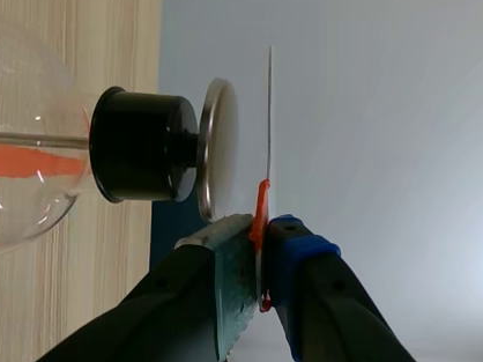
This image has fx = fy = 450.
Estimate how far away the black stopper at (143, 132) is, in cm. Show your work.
Real size ≈ 3.6 cm
Edge pixels: (143, 94), (143, 199)
Size in the image = 199 − 94 = 105 px
Depth = focal length × real size / size in the image = 450 × 3.6 / 105 = 15.4 cm
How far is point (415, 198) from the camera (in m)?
1.44
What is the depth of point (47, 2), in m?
0.31
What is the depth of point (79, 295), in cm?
37.4
